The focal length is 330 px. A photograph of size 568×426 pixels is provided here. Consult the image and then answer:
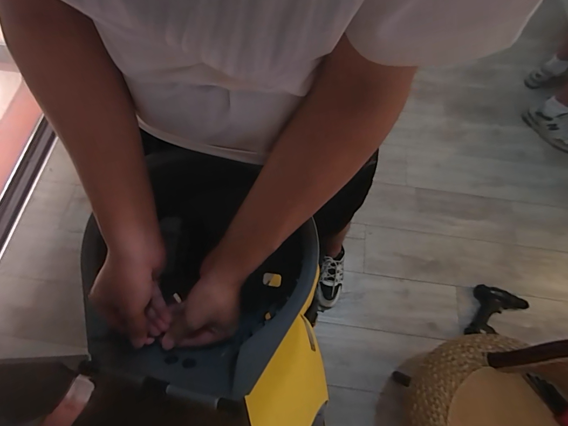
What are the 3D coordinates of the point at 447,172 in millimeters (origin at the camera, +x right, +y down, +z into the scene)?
(701, -176, 1418)

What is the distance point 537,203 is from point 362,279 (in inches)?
30.90

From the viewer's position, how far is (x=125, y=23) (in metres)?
0.22

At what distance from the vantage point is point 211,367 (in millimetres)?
407

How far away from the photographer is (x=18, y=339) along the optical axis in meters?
1.14

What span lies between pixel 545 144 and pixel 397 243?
786 millimetres

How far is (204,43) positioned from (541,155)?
5.421ft

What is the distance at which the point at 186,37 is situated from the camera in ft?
0.67

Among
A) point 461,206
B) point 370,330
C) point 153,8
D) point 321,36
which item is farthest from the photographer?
point 461,206

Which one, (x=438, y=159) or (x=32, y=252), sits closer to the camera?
(x=32, y=252)

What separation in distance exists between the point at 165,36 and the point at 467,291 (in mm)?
1305

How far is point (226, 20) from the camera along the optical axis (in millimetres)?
190

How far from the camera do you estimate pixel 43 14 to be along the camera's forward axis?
0.921 feet

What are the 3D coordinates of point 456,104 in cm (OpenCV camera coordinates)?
(84.6, -53.3, 161.3)

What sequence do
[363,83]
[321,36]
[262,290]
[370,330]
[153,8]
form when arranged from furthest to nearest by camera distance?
[370,330]
[262,290]
[363,83]
[153,8]
[321,36]

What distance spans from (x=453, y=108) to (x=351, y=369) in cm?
130.5

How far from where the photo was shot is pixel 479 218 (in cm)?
128.9

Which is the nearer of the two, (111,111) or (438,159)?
(111,111)

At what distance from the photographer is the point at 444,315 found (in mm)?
1180

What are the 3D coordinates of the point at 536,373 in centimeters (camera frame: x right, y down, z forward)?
(61.0, 38.9, 81.3)

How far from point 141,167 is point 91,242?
150 millimetres

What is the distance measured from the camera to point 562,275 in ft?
3.98

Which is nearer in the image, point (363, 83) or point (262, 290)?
point (363, 83)
